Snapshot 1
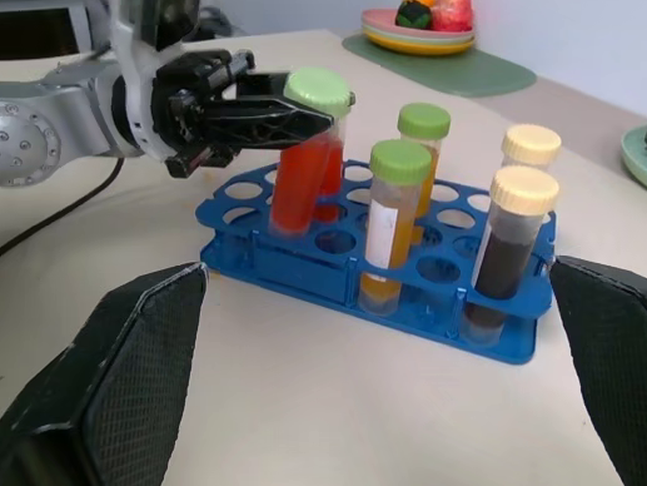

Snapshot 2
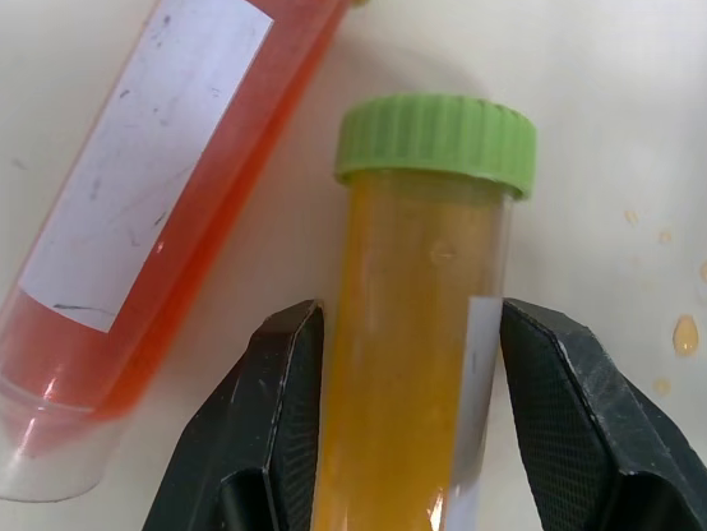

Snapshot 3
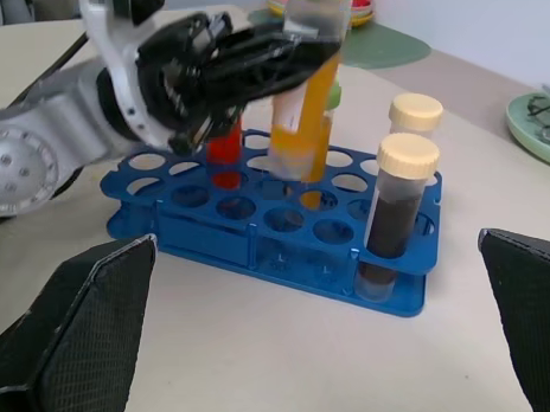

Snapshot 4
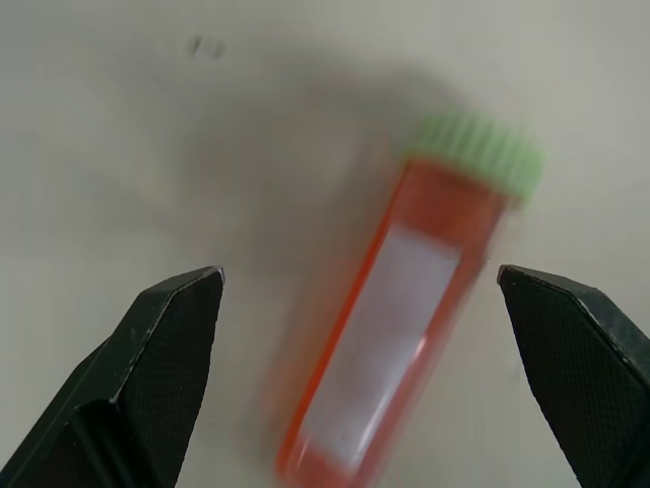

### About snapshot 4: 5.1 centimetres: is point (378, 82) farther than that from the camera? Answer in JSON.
{"estimate": true}

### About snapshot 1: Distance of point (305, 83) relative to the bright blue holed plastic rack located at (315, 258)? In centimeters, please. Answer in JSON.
{"estimate_cm": 11.2}

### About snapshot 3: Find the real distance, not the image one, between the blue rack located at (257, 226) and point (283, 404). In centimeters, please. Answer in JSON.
{"estimate_cm": 11.2}

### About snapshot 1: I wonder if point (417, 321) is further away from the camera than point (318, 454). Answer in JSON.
{"estimate": true}

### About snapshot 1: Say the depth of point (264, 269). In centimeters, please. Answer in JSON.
{"estimate_cm": 34.6}

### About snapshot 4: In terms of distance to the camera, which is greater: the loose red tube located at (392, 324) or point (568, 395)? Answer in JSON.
{"estimate": "loose red tube located at (392, 324)"}

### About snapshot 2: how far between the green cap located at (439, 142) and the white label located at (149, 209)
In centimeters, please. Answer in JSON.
{"estimate_cm": 4.8}

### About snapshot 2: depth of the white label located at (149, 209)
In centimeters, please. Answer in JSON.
{"estimate_cm": 8.1}

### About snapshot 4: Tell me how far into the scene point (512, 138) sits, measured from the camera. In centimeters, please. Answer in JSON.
{"estimate_cm": 11.0}

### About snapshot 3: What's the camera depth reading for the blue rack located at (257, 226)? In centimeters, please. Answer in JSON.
{"estimate_cm": 31.1}

